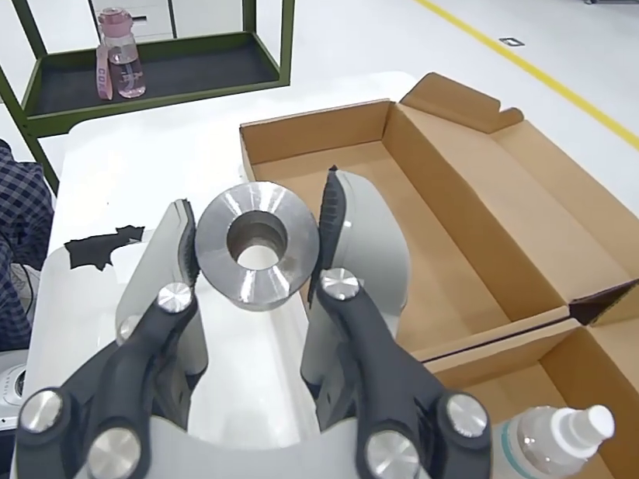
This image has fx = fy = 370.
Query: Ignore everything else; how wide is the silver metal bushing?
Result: Roughly 38mm
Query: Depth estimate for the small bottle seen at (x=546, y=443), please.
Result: Roughly 190mm
